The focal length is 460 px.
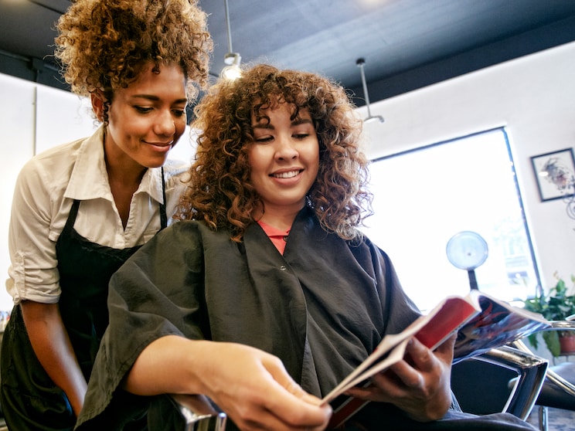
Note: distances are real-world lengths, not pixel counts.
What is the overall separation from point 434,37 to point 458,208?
1.68 meters

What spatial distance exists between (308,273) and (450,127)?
4290mm

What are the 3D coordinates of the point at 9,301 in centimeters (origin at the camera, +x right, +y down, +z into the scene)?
(-204, 63, 324)

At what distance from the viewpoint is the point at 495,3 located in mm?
4071

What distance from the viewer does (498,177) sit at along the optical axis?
466 cm

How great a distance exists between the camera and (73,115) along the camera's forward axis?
13.1 feet

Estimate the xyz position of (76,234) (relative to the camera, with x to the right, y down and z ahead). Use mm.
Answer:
(-569, 51, 1204)

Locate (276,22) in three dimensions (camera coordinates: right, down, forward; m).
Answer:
(-0.10, -1.63, 3.90)

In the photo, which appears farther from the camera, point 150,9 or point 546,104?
point 546,104

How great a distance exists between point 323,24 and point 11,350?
3.58m

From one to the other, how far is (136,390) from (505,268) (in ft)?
14.6

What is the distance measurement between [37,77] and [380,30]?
305 centimetres

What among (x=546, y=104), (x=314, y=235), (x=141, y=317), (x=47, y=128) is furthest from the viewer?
(x=546, y=104)

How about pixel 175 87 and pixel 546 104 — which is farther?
pixel 546 104

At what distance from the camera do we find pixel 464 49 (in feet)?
15.7

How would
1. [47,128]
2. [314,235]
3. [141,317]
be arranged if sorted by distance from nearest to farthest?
[141,317] < [314,235] < [47,128]

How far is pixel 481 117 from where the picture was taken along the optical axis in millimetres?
4711

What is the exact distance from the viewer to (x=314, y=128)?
125 cm

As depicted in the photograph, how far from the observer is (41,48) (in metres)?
3.72

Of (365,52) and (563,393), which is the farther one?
(365,52)

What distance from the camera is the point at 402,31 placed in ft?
14.2

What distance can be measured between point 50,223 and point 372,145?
4.51m

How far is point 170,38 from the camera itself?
1186 mm
